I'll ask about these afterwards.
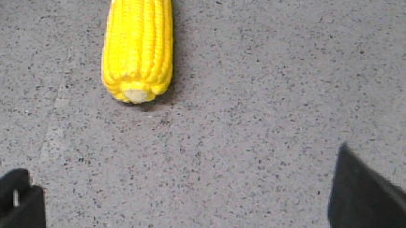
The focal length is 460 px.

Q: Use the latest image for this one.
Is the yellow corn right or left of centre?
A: left
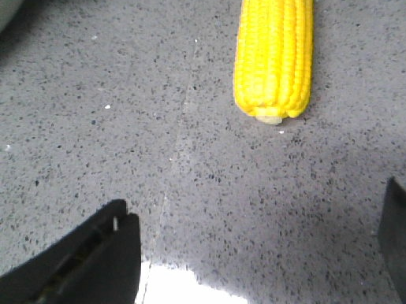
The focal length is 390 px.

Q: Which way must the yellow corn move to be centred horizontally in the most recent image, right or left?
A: left
